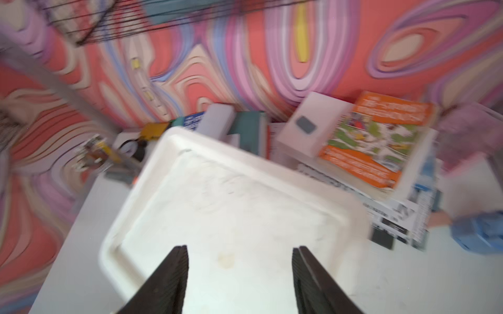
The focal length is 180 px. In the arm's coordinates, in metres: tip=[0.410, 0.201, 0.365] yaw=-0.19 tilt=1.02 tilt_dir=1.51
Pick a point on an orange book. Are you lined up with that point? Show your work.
Orange book: pixel (381, 141)
Spot straight below the gripper: (266, 264)
Offset right in the picture ≈ 0.220 m
Offset up in the picture ≈ 0.193 m
Picture right, in the arm's axes = (cos(yaw), sin(yaw)) = (cos(-0.19), sin(-0.19)) = (0.982, -0.189)
Picture up, in the arm's axes = (-sin(yaw), cos(yaw)) = (0.189, 0.982)
Move = offset right · picture right + offset up · picture up = 0.220 · (0.982, -0.189) + 0.193 · (0.189, 0.982) = (0.253, 0.148) m
Goal = tip + move = (0.410, 0.201) + (0.253, 0.148) = (0.663, 0.349) m
Distance to move = √(0.253² + 0.148²) = 0.293 m
Lined up (within 0.02 m)? 0.293 ≥ 0.02, so no
